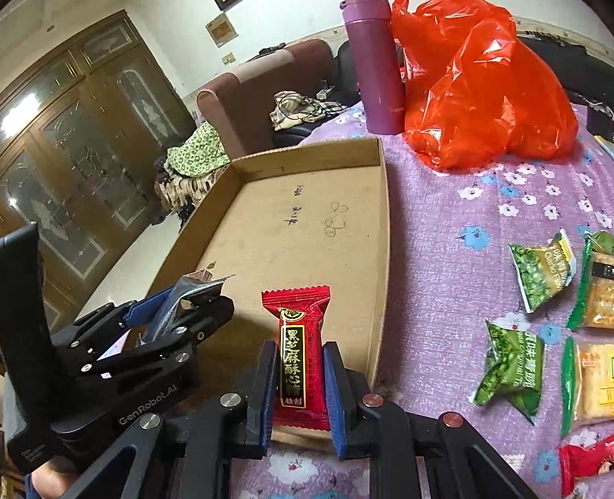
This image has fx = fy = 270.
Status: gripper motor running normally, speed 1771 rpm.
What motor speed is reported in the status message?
1771 rpm.
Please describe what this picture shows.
A black gripper is positioned around a red snack packet in front of an open cardboard box, on a table covered with a purple floral cloth and scattered with other small packets.
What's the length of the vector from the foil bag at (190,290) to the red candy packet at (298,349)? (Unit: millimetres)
87
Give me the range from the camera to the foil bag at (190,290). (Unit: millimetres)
157
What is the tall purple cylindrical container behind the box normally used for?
It appears to be a bottle, which is normally used for holding drinks.
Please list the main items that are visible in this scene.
The scene contains black grippers, a cardboard box, several snack packets, a purple bottle, a red plastic bag, a floral tablecloth, a sofa and wooden doors.
